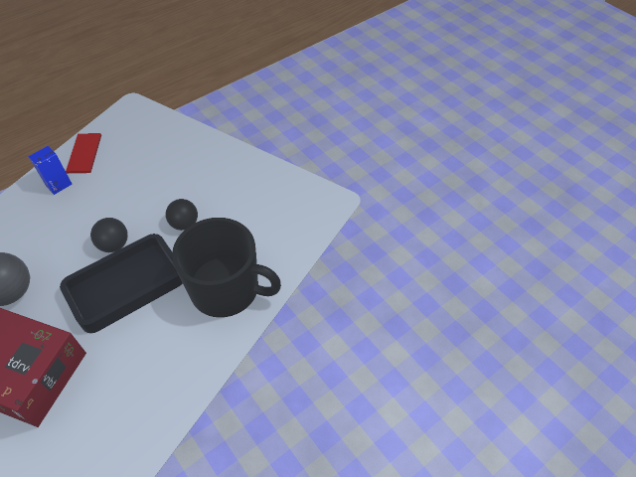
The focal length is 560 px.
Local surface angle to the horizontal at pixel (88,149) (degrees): 0
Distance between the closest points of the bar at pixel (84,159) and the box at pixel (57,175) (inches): 0.2
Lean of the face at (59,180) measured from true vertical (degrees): 0
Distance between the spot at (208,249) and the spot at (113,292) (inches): 4.4
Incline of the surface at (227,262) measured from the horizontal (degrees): 2
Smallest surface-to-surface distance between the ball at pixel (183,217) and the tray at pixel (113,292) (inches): 0.7
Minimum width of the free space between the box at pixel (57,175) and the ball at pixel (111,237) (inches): 3.9
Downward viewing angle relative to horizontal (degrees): 54
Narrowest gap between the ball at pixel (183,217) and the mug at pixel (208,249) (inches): 1.8
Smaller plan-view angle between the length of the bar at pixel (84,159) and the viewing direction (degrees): 1
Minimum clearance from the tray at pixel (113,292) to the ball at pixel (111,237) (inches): 0.2
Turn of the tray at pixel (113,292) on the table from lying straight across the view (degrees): 35
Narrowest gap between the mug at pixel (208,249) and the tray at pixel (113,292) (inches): 0.3
